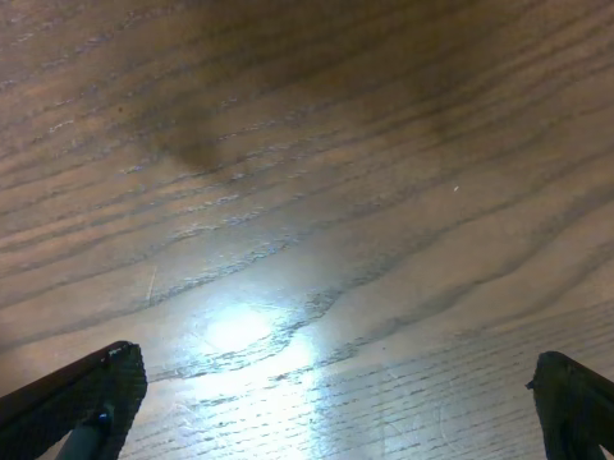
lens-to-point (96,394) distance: 8.2 cm
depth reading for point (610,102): 13.5 cm
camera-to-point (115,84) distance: 14.1 cm
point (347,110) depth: 14.0 cm
